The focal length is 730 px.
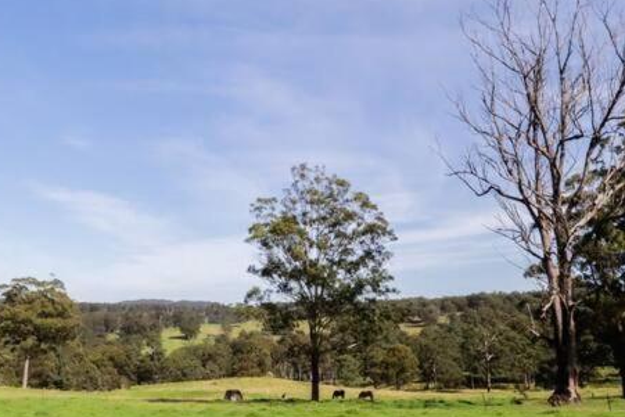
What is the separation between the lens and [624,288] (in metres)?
55.4

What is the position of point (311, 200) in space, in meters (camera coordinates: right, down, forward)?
(-0.27, -0.73, 51.29)

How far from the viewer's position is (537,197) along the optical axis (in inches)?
1495

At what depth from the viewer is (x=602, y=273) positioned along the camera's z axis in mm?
55227

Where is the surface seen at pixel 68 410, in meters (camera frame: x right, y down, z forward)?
(-11.56, 9.35, 35.09)

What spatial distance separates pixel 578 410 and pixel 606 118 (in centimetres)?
1423

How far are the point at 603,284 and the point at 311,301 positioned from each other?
2099 centimetres

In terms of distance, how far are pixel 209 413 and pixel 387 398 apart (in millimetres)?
21793

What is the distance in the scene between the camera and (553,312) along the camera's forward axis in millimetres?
38268

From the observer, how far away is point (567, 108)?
3817 cm

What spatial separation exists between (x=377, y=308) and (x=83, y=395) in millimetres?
22109

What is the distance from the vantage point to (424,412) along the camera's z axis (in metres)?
34.0

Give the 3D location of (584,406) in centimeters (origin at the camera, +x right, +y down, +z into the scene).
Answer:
(1202, 866, 3582)

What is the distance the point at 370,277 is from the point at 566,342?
628 inches

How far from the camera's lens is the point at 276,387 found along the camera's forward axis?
82.1 meters

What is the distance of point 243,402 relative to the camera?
156 ft

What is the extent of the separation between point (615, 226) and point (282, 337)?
2446cm

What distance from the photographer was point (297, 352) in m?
63.6
